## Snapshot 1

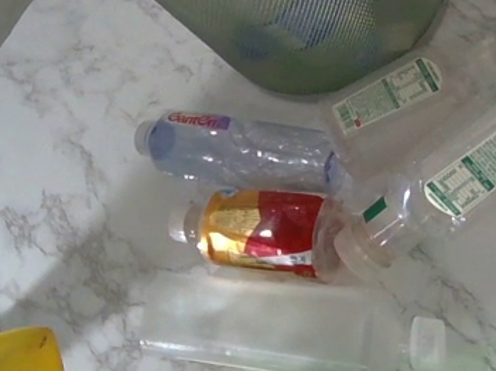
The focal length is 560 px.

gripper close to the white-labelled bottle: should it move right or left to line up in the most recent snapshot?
Right

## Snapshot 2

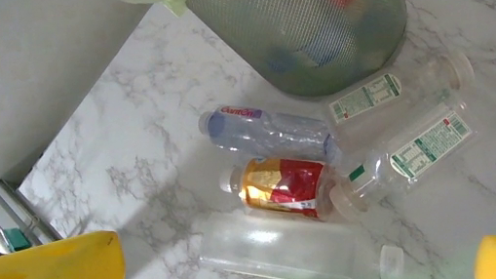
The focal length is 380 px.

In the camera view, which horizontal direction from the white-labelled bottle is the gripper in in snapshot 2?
Left

